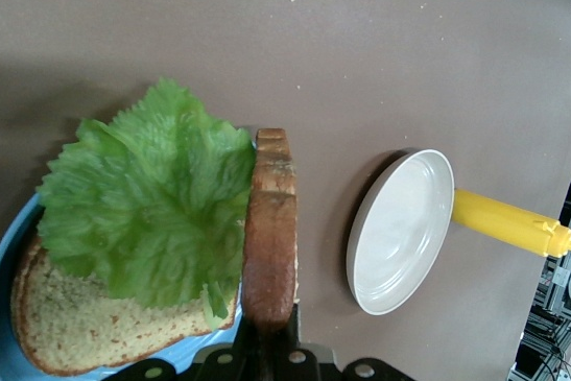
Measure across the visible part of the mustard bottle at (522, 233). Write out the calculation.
True span ≈ 5.0 cm
Edge pixels: (518, 247), (529, 211)
Span in pixels = √((529 - 518)² + (247 - 211)²) = 38 px
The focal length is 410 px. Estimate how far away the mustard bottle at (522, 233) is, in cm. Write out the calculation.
Depth = focal length · true span / span in pixels = 410 · 5.0 / 38 = 53.9 cm
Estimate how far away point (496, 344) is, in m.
1.134
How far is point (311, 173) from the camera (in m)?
0.370
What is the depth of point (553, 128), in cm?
92.7
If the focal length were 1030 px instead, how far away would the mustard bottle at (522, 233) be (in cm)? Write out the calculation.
Depth = focal length · true span / span in pixels = 1030 · 5.0 / 38 = 135.5 cm
